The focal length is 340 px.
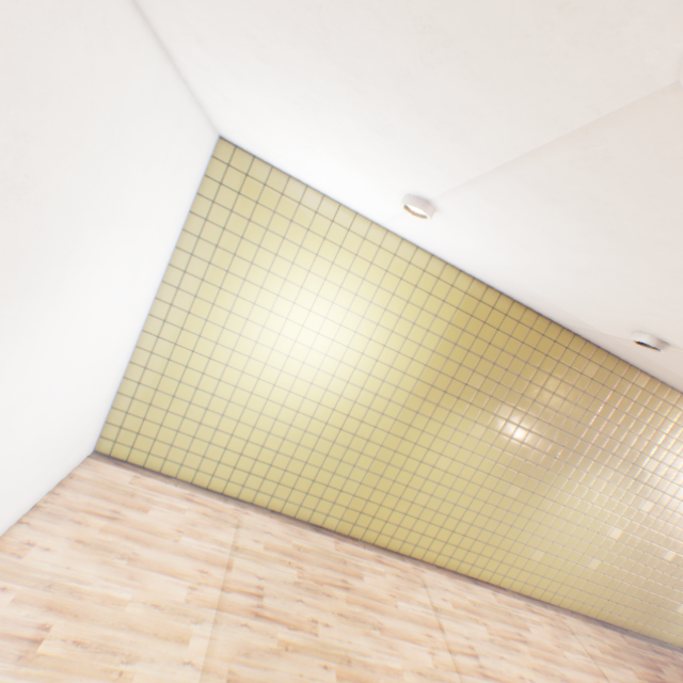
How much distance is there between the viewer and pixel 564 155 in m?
1.42

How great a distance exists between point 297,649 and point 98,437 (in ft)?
11.6

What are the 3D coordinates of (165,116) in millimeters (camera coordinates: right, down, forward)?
(-1408, -1801, 2738)

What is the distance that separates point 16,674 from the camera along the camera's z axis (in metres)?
2.46

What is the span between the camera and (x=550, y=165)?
1532 millimetres

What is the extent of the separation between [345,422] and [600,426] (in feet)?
13.8

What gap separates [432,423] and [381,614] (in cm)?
255

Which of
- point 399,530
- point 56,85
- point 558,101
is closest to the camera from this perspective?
point 558,101

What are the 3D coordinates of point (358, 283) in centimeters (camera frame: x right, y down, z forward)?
(22, -78, 457)

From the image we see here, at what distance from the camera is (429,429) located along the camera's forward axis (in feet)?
17.1

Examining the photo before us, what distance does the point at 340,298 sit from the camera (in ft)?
15.1

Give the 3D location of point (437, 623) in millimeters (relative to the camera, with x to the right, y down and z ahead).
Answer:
(1301, 3845, 4652)

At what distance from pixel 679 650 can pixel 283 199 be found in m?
11.3

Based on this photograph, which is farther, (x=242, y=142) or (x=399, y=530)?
(x=399, y=530)

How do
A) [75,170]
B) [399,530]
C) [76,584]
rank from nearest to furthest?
[75,170], [76,584], [399,530]

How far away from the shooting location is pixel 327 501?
528 centimetres

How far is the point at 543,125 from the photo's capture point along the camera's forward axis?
4.30ft

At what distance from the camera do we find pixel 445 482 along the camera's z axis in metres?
5.45

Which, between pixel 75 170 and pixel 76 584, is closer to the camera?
pixel 75 170

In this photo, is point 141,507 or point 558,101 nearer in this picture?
point 558,101

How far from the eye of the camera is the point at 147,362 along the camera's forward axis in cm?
448

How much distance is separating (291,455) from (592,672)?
18.5ft

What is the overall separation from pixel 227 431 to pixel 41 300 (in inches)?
118
